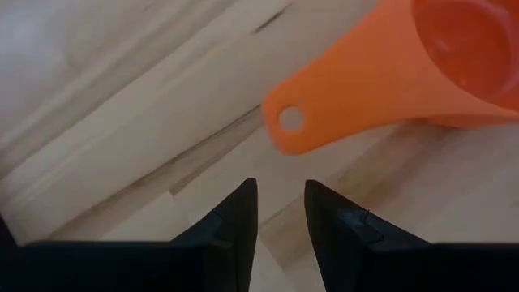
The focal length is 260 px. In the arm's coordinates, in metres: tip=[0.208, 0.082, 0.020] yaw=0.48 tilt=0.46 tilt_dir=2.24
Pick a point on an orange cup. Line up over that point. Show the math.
Orange cup: at (422, 64)
Where the gripper would land: (286, 190)
Offset right in the image ~ 0.049 m
Offset up in the image ~ 0.046 m
Image right, in the arm's axes = (cos(yaw), sin(yaw)) = (cos(0.48), sin(0.48)) = (0.887, 0.462)
Image up, in the arm's axes = (-sin(yaw), cos(yaw)) = (-0.462, 0.887)
Move = offset right * image right + offset up * image up = 0.049 * (0.887, 0.462) + 0.046 * (-0.462, 0.887) = (0.022, 0.063) m
Goal = tip + move = (0.208, 0.082) + (0.022, 0.063) = (0.230, 0.145) m
Distance to move = sqrt(0.022**2 + 0.063**2) = 0.067 m
Lined up already (within 0.02 m)? 0.067 >= 0.02, so no
